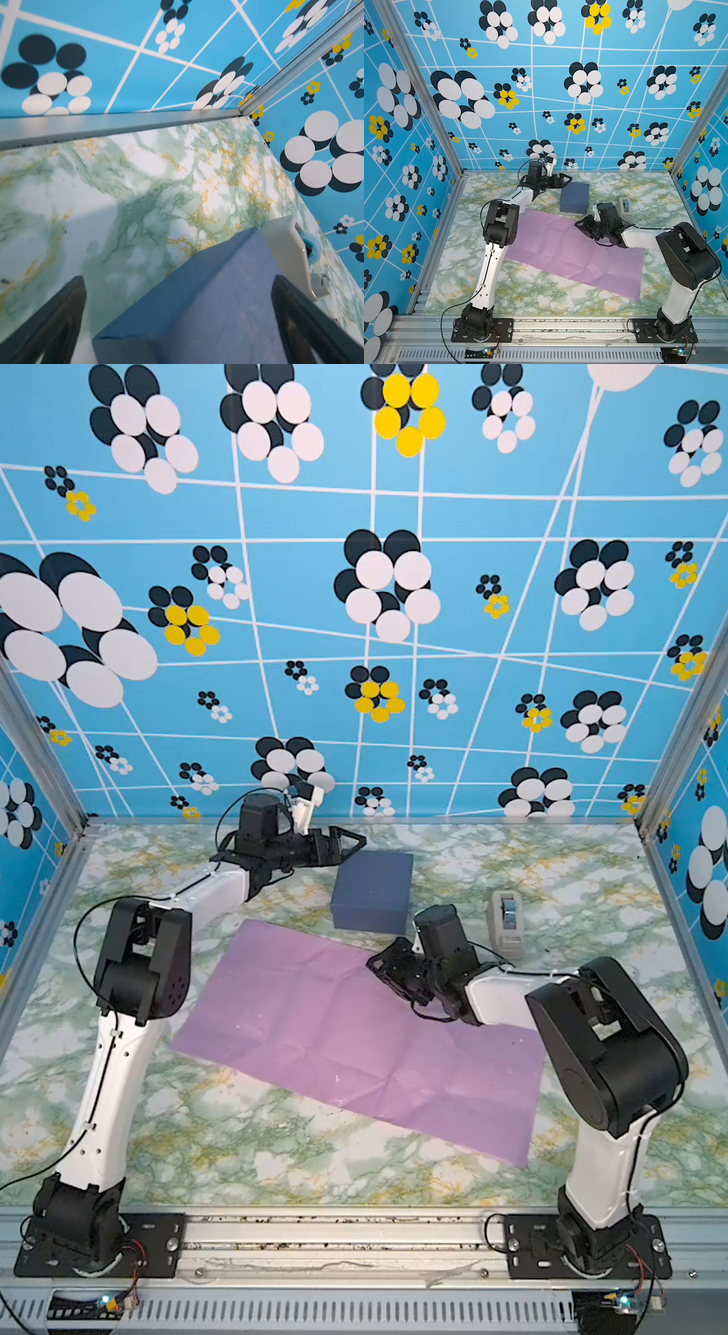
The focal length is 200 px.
1. In the wrist-mounted camera's picture, how far above or below the tool's aim does the box located at (220, 299) appear?
A) down: 3.2 centimeters
B) up: 3.2 centimeters
A
2. Need to know: does aligning with the small white-grey tape dispenser located at (289, 252) require a leftward move of the jaws?
A) No
B) Yes
A
3. What lateral correction lines the TCP up with the box located at (220, 299)?
A) right: 2.6 centimeters
B) left: 2.6 centimeters
A
